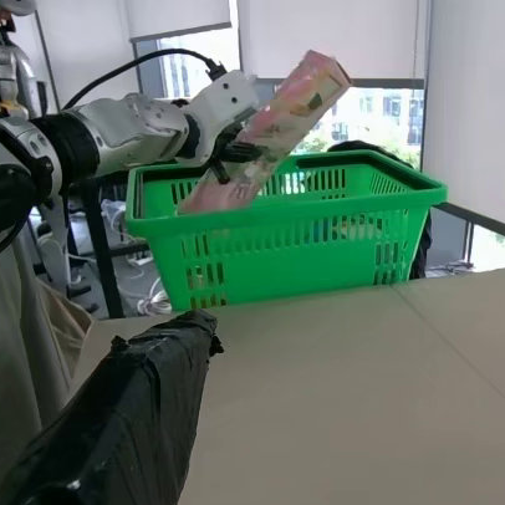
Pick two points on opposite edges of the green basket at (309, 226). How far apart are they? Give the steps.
Real span ≈ 34.8 cm
Endpoints: (146, 240), (427, 216)
Apparent span = √((427 - 146)² + (240 - 216)²) = 282 px
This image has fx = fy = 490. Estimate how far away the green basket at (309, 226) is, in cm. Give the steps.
Depth = focal length · real span / apparent span = 490 · 34.8 / 282 = 60.5 cm
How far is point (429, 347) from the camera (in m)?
0.49
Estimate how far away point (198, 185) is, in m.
0.60
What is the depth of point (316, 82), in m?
0.53
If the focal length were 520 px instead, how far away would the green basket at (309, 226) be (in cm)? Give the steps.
Depth = focal length · real span / apparent span = 520 · 34.8 / 282 = 64.2 cm
